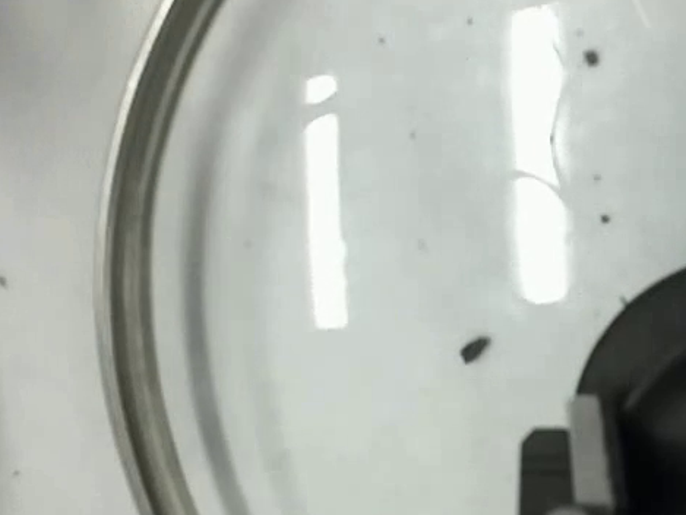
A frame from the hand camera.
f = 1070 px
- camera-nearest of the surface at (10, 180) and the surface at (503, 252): The surface at (503, 252)
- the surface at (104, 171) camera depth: 23.3 cm
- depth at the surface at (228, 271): 24.2 cm
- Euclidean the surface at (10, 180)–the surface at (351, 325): 8.2 cm
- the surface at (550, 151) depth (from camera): 21.2 cm
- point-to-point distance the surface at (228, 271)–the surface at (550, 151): 7.6 cm
